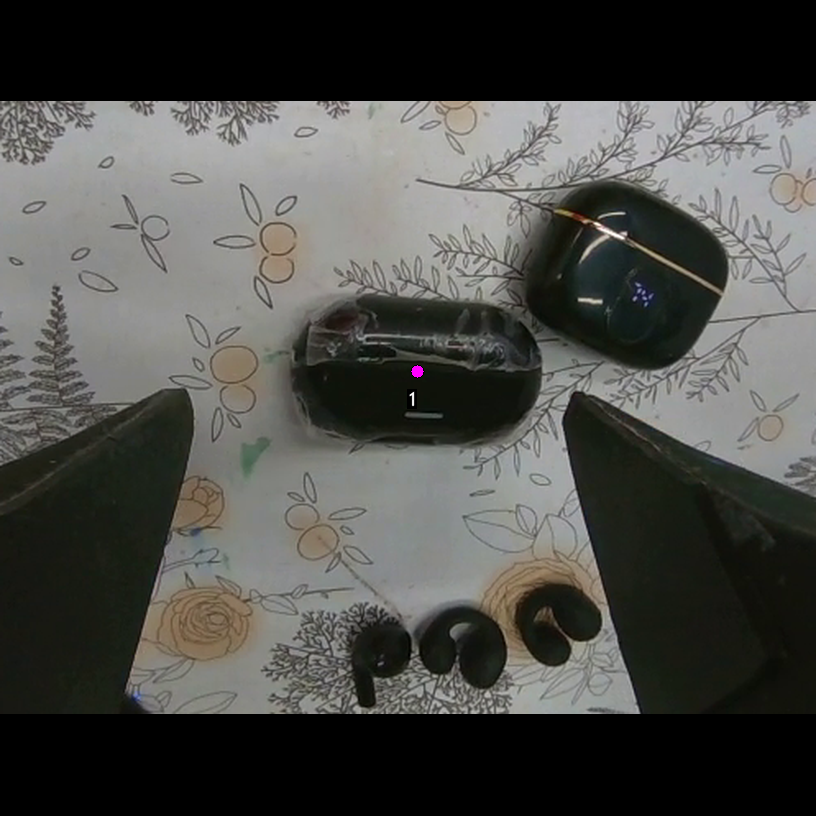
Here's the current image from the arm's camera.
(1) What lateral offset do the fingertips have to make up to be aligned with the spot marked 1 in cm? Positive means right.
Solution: 1.0
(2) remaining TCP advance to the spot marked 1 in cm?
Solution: 1.3
